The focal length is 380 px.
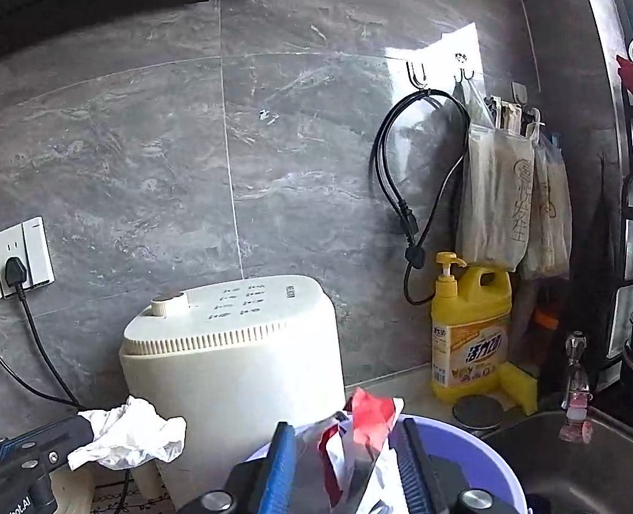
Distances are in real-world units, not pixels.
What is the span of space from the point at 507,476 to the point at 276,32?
57.0 centimetres

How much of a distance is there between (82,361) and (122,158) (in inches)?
10.78

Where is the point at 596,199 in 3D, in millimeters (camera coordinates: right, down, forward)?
(475, -126, 522)

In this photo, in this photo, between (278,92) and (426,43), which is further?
(426,43)

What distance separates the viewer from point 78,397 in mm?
435

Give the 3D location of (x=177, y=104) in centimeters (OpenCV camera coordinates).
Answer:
(-18.1, -20.6, 44.6)

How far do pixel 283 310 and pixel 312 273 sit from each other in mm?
225

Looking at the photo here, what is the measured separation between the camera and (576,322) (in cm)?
53.7

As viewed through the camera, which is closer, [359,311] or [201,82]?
[201,82]

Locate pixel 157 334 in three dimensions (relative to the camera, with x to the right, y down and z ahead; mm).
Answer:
(-127, 57, 278)

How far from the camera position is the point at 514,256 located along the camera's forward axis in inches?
20.90

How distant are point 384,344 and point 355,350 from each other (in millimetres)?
50

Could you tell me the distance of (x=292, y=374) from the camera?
0.279 meters

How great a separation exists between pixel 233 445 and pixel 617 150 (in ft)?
2.314

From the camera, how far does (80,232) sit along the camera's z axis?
1.391 ft

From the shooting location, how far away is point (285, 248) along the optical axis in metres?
0.513

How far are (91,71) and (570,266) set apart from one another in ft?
2.623

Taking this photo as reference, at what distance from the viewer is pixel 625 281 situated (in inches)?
18.80

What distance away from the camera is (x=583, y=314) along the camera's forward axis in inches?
20.81

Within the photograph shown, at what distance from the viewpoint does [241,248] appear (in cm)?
49.5
